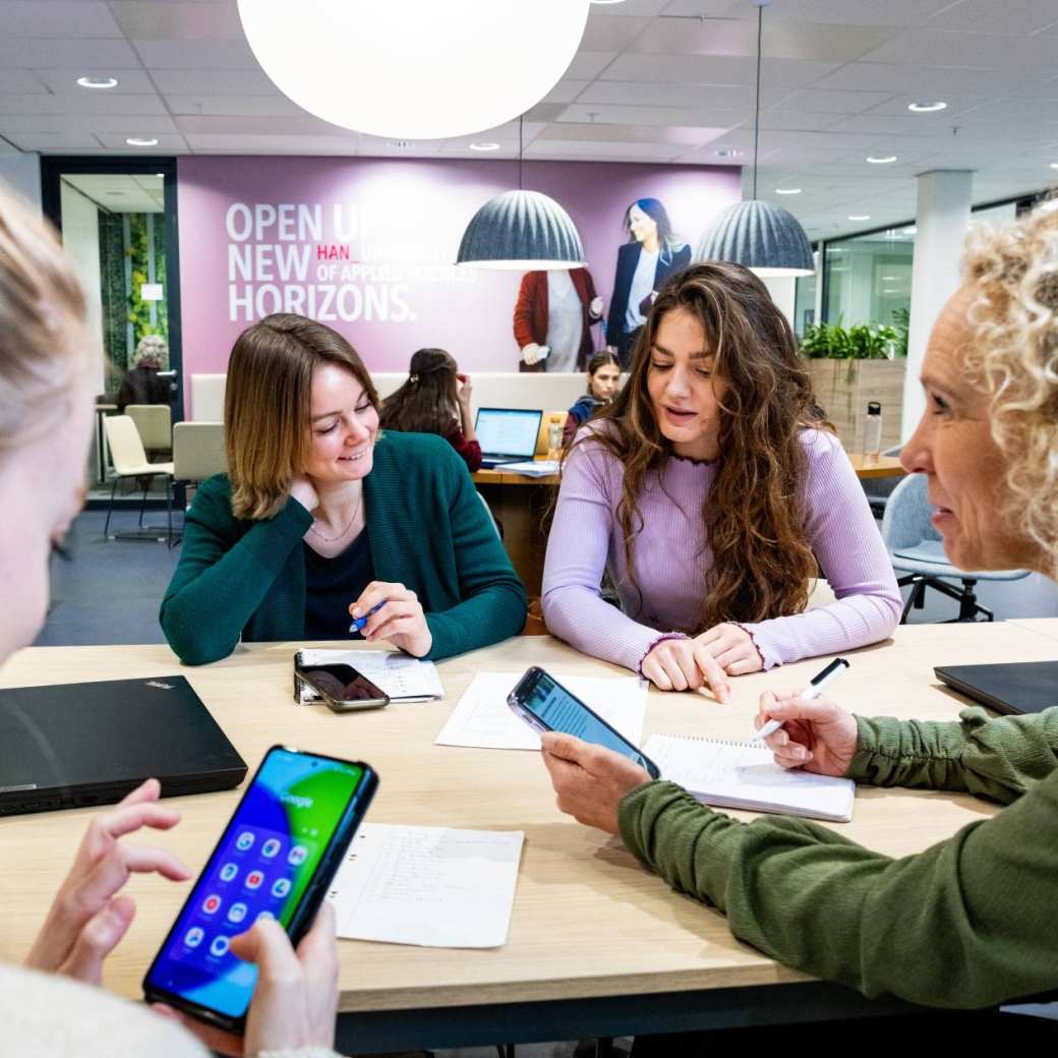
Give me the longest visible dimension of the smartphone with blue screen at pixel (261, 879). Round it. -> 17 cm.
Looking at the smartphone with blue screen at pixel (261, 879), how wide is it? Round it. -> 7 cm.
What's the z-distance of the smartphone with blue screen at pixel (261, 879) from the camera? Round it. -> 94 cm.
